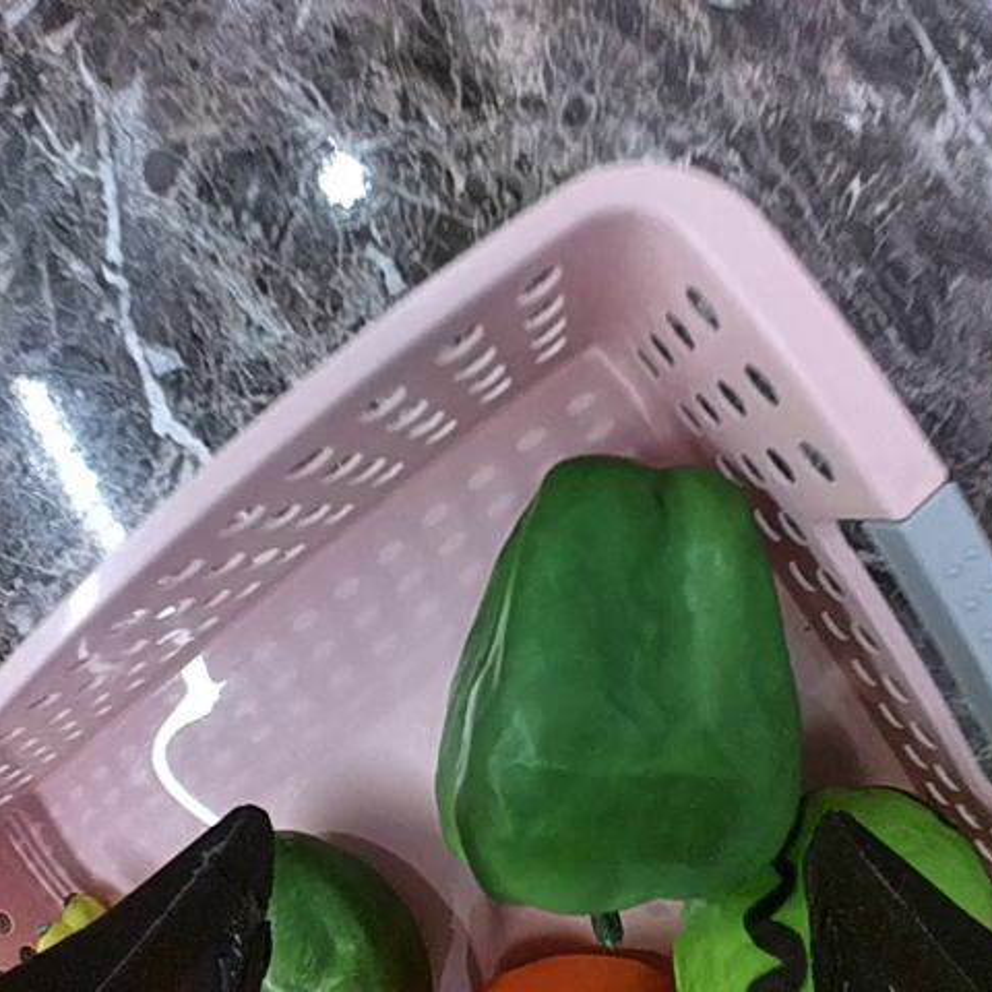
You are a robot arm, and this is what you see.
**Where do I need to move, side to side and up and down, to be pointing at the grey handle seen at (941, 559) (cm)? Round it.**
It needs 6 cm right and 4 cm up.

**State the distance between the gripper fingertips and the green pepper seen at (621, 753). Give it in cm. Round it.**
Roughly 2 cm.

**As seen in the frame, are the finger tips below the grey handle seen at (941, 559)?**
Yes.

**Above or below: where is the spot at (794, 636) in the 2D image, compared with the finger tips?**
The spot at (794, 636) appears above the finger tips in the 2D image.

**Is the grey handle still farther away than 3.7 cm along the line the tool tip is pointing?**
No.

